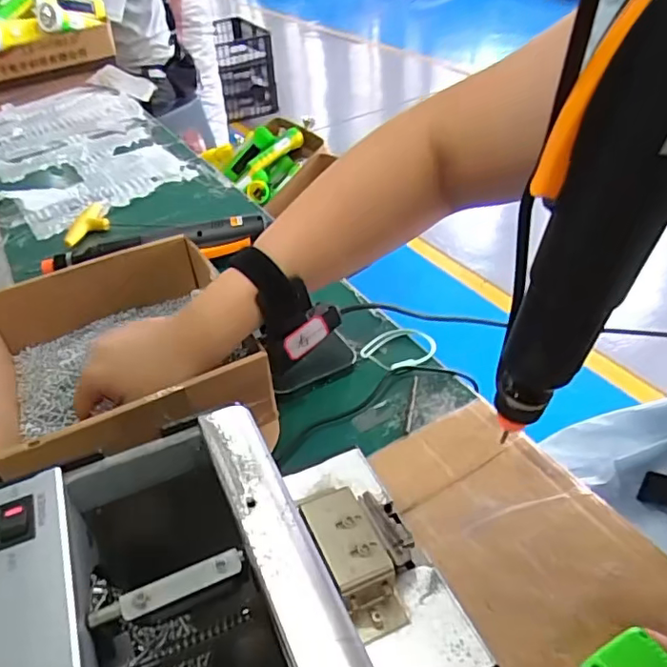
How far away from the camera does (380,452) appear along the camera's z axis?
39.8 cm

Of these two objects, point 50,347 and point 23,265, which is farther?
point 23,265

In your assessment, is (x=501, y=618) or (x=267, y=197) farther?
(x=267, y=197)

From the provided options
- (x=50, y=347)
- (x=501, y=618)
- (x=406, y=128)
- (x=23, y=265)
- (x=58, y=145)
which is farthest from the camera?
(x=58, y=145)

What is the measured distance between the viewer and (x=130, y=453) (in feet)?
0.757

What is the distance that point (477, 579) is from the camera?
1.081 ft

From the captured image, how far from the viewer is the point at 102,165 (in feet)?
2.640

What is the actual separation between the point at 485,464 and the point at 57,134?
887 mm

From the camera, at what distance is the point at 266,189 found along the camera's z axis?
134.0 cm

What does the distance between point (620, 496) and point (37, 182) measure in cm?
80.9

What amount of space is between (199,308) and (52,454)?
0.136 metres

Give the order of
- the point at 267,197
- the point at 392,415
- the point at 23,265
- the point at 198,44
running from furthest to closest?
the point at 198,44 → the point at 267,197 → the point at 23,265 → the point at 392,415

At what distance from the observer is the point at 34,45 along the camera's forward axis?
109.5 centimetres

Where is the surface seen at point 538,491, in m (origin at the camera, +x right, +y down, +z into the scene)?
(0.133, 0.104, 0.369)

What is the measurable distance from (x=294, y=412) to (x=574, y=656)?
0.235 metres

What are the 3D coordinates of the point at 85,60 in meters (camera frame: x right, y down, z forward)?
(-0.533, -0.579, 1.162)

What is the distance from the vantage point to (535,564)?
0.334 meters

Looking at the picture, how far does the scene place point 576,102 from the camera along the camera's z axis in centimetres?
19.6

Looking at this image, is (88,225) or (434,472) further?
(88,225)

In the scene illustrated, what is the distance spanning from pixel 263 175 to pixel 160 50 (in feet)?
1.880

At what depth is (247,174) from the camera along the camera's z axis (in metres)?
1.334

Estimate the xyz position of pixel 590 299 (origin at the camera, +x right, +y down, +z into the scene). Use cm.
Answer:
(10.9, -1.4, 24.7)

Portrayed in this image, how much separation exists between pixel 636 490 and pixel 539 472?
0.153 meters
